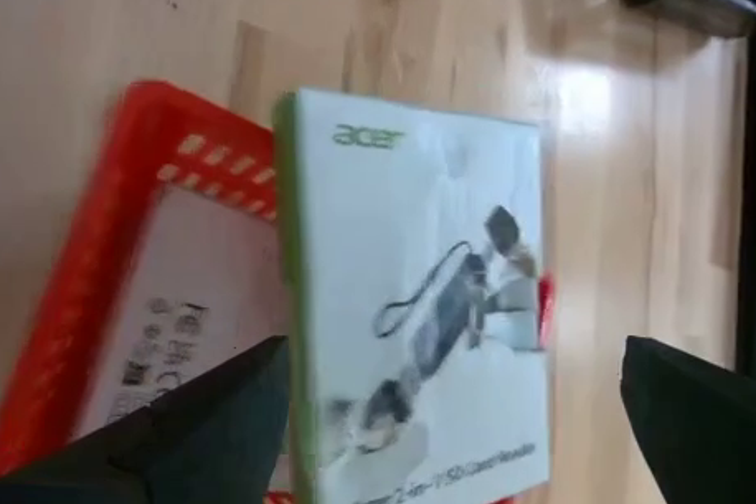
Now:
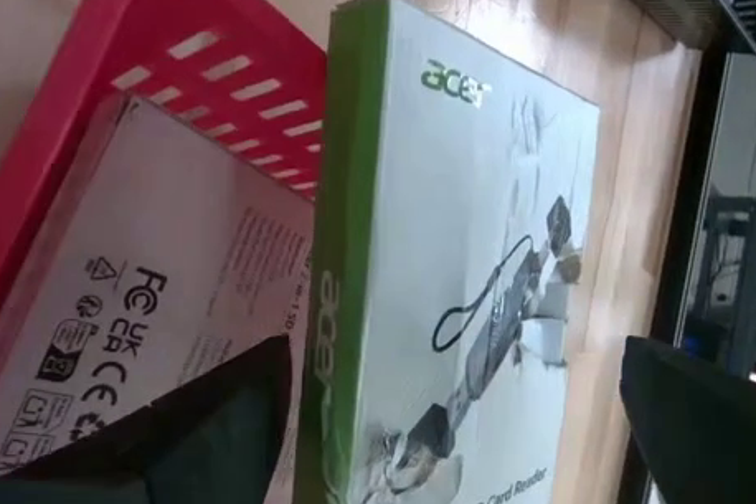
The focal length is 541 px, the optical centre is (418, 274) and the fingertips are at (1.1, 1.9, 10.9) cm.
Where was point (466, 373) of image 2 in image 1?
[413, 354]
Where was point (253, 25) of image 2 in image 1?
[220, 124]
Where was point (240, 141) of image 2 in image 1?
[249, 202]
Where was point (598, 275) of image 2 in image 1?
[652, 274]
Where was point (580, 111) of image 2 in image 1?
[513, 134]
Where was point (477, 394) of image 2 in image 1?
[430, 371]
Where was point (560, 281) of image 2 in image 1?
[522, 277]
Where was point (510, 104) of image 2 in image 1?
[428, 143]
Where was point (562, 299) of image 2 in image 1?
[527, 293]
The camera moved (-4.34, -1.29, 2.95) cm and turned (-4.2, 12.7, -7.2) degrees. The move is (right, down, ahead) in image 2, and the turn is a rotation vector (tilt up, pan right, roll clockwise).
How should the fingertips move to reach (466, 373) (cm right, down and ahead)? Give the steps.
Same point in image 1: (413, 354)
Lens distortion: small
With the camera's turn undone = (413, 354) rotated by (4.2, -12.7, 7.2) degrees = (284, 307)
Shift in x = 284 - 466 = -182 px
Pixels from centre = 284 - 418 = -134 px
Depth = (focal length * move right - pixels from centre * move ahead) / shift = (541 * (-4.34) - (-134) * 2.95) / (-182) = (-2347.94 - (-395.3)) / (-182) = -1952.64 / (-182) = 10.7 cm
Right of the camera = (x - centre x) * depth / focal length = (466 - 418) * 10.7 / 541 = 0.9 cm
Down from the camera = (y - centre y) * depth / focal length = (373 - 274) * 10.7 / 541 = 2.0 cm
From the fingertips = (right, down, depth) - fingertips = (0.9, 2.0, 10.7) - (1.1, 1.9, 10.9) = (-0.2, 0.1, -0.2) cm
Between the fingers? yes
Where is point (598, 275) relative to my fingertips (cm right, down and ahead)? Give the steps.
Same point in image 1: (652, 274)
Lens distortion: small
With the camera's turn undone = (652, 274) rotated by (4.2, -12.7, 7.2) degrees = (521, 256)
Shift in x = 521 - 598 = -77 px
Pixels from centre = 521 - 418 = 103 px
Depth = (focal length * move right - pixels from centre * move ahead) / shift = (541 * (-4.34) - 103 * 2.95) / (-77) = (-2347.94 - 303.85) / (-77) = -2651.79 / (-77) = 34.4 cm
Right of the camera = (x - centre x) * depth / focal length = (598 - 418) * 34.4 / 541 = 11.4 cm
Down from the camera = (y - centre y) * depth / focal length = (275 - 274) * 34.4 / 541 = 0.1 cm
From the fingertips = (right, down, depth) - fingertips = (11.4, 0.1, 34.4) - (1.1, 1.9, 10.9) = (10.3, -1.8, 23.5) cm
Between the fingers? no
